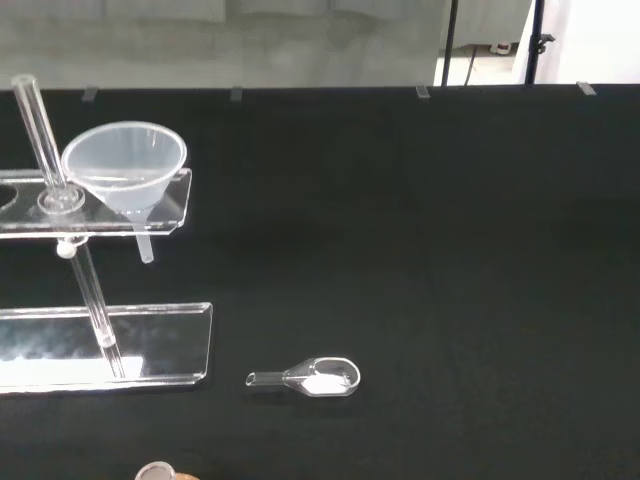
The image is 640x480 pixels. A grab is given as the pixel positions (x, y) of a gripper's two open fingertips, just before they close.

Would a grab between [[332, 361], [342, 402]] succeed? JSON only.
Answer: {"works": true}

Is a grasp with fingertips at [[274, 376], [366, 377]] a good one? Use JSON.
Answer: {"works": true}

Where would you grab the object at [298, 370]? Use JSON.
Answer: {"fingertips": [[277, 371], [365, 383]]}

